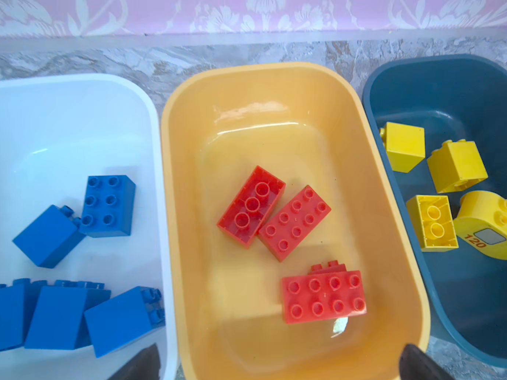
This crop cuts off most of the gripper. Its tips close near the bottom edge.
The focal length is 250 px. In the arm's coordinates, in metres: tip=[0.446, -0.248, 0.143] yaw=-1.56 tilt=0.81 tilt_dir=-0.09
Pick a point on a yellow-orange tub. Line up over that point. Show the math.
Yellow-orange tub: pixel (271, 375)
Where the gripper would land: (261, 332)
Offset right in the image ~ 0.008 m
Offset up in the image ~ -0.028 m
Image right, in the arm's axes = (cos(yaw), sin(yaw)) = (cos(-1.56), sin(-1.56)) = (0.011, -1.000)
Image up, in the arm's axes = (-sin(yaw), cos(yaw)) = (1.000, 0.011)
Move = offset right * image right + offset up * image up = 0.008 * (0.011, -1.000) + (-0.028) * (1.000, 0.011) = (-0.028, -0.008) m
New position = tip + move = (0.446, -0.248) + (-0.028, -0.008) = (0.418, -0.256) m
Distance to move = sqrt((-0.028)**2 + (-0.008)**2) = 0.029 m
Lined up before moving (within 0.02 m)? 0.029 >= 0.02, so no
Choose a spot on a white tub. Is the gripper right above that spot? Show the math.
White tub: pixel (20, 137)
Where the gripper would land: (261, 332)
Offset right in the image ~ -0.215 m
Offset up in the image ~ 0.153 m
Image right, in the arm's axes = (cos(yaw), sin(yaw)) = (cos(-1.56), sin(-1.56)) = (0.011, -1.000)
Image up, in the arm's axes = (-sin(yaw), cos(yaw)) = (1.000, 0.011)
Move = offset right * image right + offset up * image up = -0.215 * (0.011, -1.000) + 0.153 * (1.000, 0.011) = (0.151, 0.217) m
New position = tip + move = (0.446, -0.248) + (0.151, 0.217) = (0.597, -0.031) m
Distance to move = sqrt(0.151**2 + 0.217**2) = 0.264 m
Lined up (within 0.02 m)? 0.264 >= 0.02, so no
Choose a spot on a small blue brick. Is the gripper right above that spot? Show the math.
Small blue brick: pixel (131, 314)
Where the gripper would land: (261, 332)
Offset right in the image ~ -0.095 m
Offset up in the image ~ 0.015 m
Image right, in the arm's axes = (cos(yaw), sin(yaw)) = (cos(-1.56), sin(-1.56)) = (0.011, -1.000)
Image up, in the arm's axes = (-sin(yaw), cos(yaw)) = (1.000, 0.011)
Move = offset right * image right + offset up * image up = -0.095 * (0.011, -1.000) + 0.015 * (1.000, 0.011) = (0.014, 0.095) m
New position = tip + move = (0.446, -0.248) + (0.014, 0.095) = (0.460, -0.153) m
Distance to move = sqrt(0.014**2 + 0.095**2) = 0.096 m
Lined up (within 0.02 m)? 0.096 >= 0.02, so no
